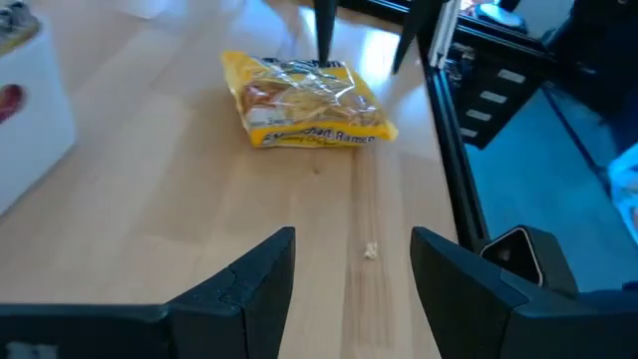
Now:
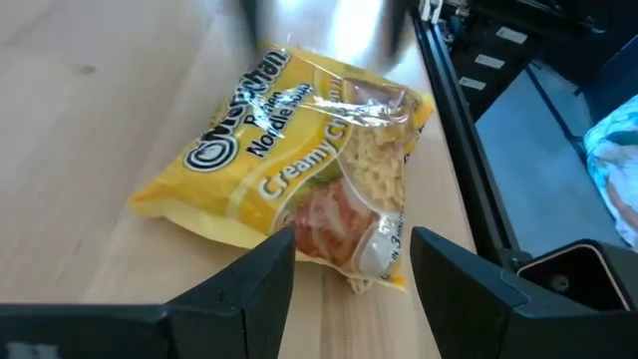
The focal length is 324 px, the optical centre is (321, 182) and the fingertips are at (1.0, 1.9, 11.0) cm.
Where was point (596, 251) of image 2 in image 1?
[525, 233]
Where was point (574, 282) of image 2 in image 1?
[513, 256]
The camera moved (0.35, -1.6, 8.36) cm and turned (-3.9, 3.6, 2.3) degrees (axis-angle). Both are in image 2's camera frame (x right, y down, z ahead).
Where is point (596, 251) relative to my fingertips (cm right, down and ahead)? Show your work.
In image 1: (525, 233)
Lens distortion: small
With the camera's turn undone = (525, 233) rotated by (3.9, -3.6, -2.3) degrees = (498, 202)
Parallax in x = 498 - 596 = -98 px
Pixels from centre = 498 - 321 = 177 px
Depth = (focal length × move right - pixels from centre × move ahead) / parallax = (324 × 0.35 - 177 × 8.36) / (-98) = (113.4 - 1479.72) / (-98) = -1366.32 / (-98) = 13.9 cm
Right of the camera ≈ 12.0 cm
Down from the camera ≈ 3.0 cm
Offset = (right, down, depth) - fingertips = (12.0, 3.0, 13.9) - (1.0, 1.9, 11.0) = (11.0, 1.1, 2.9) cm
Between the fingers? no
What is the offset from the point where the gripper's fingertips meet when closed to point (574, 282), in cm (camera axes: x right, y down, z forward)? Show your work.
In image 1: (513, 256)
Lens distortion: small
With the camera's turn undone = (513, 256) rotated by (3.9, -3.6, -2.3) degrees = (487, 224)
Parallax in x = 487 - 574 = -87 px
Pixels from centre = 487 - 321 = 166 px
Depth = (focal length × move right - pixels from centre × move ahead) / parallax = (324 × 0.35 - 166 × 8.36) / (-87) = (113.4 - 1387.76) / (-87) = -1274.36 / (-87) = 14.6 cm
Right of the camera ≈ 11.6 cm
Down from the camera ≈ 4.6 cm
Offset = (right, down, depth) - fingertips = (11.6, 4.6, 14.6) - (1.0, 1.9, 11.0) = (10.6, 2.7, 3.6) cm
Between the fingers? no
